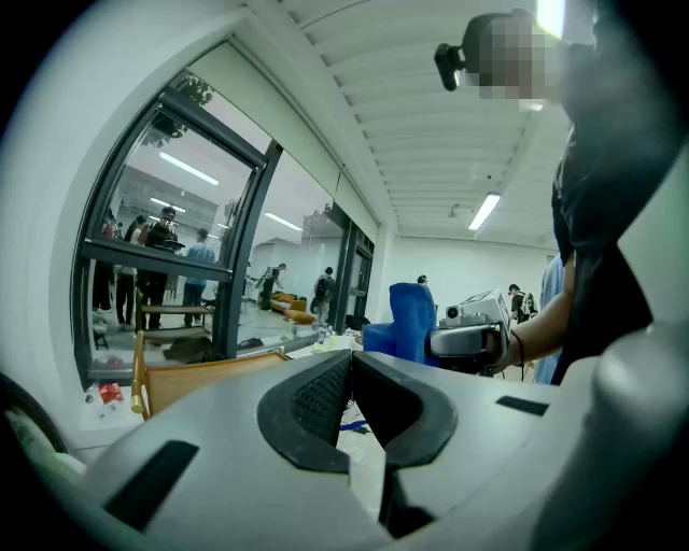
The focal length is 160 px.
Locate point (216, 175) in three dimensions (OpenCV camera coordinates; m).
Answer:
(-0.822, -0.613, 0.763)

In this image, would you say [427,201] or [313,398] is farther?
[427,201]

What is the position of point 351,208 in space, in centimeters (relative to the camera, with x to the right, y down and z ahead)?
(4.8, -91.5, 218.1)

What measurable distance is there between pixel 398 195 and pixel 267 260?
2451 millimetres

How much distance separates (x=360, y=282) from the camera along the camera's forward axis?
9.648 feet

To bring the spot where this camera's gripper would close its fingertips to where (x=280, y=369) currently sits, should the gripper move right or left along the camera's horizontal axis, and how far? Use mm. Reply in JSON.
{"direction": "left", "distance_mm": 44}

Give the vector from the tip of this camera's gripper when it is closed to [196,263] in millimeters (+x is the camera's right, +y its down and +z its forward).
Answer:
(-859, -111, 607)

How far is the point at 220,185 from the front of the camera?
80.0 cm

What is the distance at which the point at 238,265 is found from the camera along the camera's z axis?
92.8 cm

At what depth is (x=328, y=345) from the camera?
166.5 cm

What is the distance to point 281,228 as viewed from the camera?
1346mm

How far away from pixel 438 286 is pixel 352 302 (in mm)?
2060

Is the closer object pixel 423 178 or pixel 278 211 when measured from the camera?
pixel 278 211

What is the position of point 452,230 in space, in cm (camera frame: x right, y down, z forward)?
(246.3, -100.6, 338.4)

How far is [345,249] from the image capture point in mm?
2493

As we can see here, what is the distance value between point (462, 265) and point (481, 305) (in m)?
3.94

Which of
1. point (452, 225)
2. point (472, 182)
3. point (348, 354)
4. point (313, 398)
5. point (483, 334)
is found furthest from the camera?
point (452, 225)

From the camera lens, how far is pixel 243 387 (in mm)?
54

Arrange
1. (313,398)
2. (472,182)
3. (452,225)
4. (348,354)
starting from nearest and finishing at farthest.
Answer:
(313,398) < (348,354) < (472,182) < (452,225)

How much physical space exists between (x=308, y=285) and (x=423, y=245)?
3.02m

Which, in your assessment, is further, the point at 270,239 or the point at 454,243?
the point at 454,243

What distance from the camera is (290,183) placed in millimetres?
1333

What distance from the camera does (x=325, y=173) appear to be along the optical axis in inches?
61.51

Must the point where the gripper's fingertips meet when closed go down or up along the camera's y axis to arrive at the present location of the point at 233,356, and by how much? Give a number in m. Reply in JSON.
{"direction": "down", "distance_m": 0.510}

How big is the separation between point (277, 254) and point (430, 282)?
3.28 meters

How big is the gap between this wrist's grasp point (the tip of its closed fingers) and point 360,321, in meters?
2.66

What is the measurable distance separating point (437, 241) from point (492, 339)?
159.96 inches
